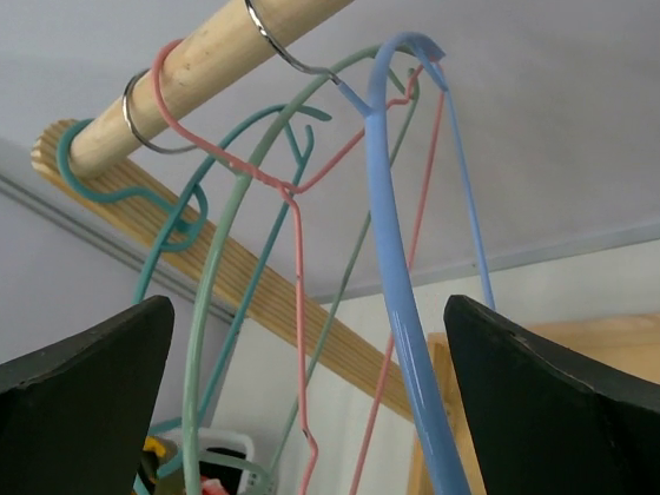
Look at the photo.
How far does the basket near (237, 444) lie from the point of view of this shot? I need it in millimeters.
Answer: 731 mm.
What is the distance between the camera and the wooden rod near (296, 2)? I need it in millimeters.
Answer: 170 mm or so.
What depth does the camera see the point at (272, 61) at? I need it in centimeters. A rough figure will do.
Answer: About 52 cm from the camera.
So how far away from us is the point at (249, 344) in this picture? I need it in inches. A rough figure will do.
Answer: I'd estimate 41 in.
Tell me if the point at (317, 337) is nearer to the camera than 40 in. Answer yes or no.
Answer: yes
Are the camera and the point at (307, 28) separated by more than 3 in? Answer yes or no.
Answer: yes
